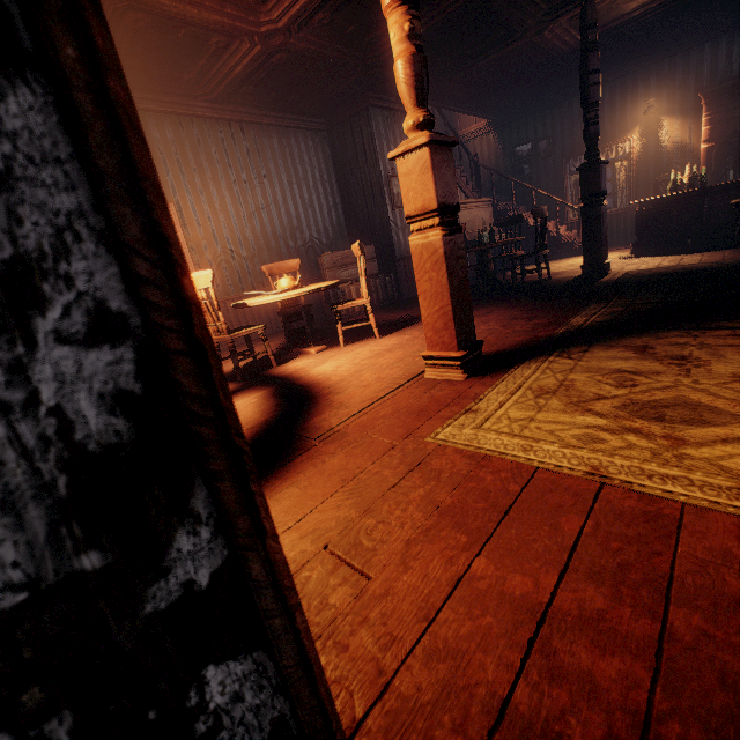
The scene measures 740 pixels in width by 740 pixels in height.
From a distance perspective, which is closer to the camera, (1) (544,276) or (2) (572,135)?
(1) (544,276)

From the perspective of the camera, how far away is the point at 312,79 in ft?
20.0

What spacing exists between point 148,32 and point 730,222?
8.96m

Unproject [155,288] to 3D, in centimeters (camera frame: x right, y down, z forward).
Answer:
(-17, -6, 29)

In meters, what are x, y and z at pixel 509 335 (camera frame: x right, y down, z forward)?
(1.38, -0.34, 3.66)

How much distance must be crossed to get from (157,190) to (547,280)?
23.6 feet

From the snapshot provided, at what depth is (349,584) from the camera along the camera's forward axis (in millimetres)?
1222

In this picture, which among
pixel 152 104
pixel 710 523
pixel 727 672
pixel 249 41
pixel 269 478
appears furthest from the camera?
pixel 152 104

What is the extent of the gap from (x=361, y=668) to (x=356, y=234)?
27.7ft

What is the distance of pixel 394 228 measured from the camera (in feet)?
25.8

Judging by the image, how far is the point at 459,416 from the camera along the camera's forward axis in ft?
7.11

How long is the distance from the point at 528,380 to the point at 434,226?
1.23 metres

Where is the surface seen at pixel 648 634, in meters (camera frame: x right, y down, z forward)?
(0.68, 0.64, 0.90)

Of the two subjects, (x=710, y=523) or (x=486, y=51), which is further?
(x=486, y=51)

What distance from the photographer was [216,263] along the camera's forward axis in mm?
6465

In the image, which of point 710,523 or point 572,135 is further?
point 572,135

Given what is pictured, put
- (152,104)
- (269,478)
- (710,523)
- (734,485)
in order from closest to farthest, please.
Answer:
(710,523)
(734,485)
(269,478)
(152,104)

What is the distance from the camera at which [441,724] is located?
816 mm

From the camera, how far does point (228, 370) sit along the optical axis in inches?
189

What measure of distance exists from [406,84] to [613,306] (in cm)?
290

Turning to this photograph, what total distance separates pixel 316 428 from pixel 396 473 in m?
0.83

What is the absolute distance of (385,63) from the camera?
19.9 ft

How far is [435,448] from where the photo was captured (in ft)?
6.33
